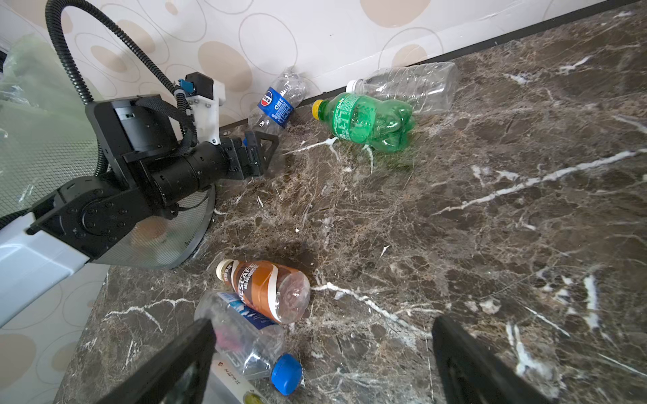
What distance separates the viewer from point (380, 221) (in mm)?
293

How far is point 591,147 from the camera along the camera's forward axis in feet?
0.73

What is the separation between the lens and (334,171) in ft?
1.17

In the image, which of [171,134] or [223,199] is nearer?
[171,134]

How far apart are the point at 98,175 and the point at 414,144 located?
0.39 m

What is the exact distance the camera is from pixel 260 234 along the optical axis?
38.0 cm

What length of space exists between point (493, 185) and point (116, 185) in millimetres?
422

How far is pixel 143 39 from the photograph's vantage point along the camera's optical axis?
1.382ft

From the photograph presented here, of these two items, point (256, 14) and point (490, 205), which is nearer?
point (490, 205)

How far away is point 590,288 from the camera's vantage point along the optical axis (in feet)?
0.62

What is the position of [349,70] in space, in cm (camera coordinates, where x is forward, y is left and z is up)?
(42.2, -4.9, 22.4)

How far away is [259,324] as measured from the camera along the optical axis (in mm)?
269

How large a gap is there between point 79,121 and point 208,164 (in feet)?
0.48

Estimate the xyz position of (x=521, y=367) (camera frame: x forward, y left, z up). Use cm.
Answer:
(19.0, -16.7, -13.3)

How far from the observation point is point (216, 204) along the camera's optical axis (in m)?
0.47

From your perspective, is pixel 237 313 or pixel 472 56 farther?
pixel 472 56

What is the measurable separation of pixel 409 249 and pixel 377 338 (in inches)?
3.86
